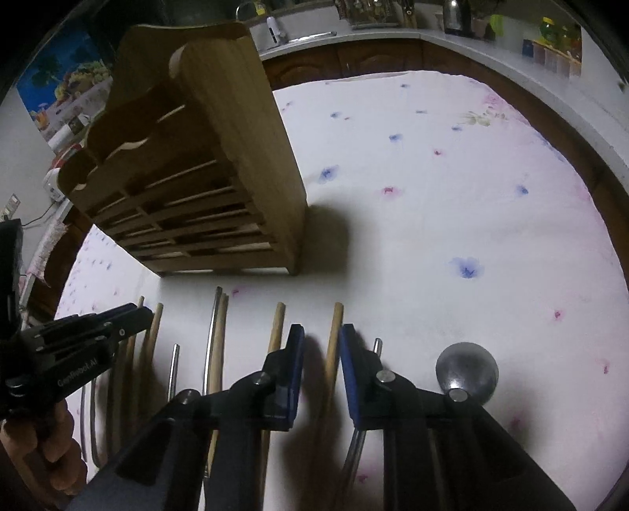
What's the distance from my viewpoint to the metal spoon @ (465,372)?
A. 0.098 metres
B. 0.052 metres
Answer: A.
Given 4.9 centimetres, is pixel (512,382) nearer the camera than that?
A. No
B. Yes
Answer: A.
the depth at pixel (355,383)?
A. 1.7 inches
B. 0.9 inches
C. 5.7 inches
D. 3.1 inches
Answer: D.
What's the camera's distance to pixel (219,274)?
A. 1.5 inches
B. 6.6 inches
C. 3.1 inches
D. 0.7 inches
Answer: B.
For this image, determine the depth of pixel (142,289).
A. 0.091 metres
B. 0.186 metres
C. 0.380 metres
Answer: B.
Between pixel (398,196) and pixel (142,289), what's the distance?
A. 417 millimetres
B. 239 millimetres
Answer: B.
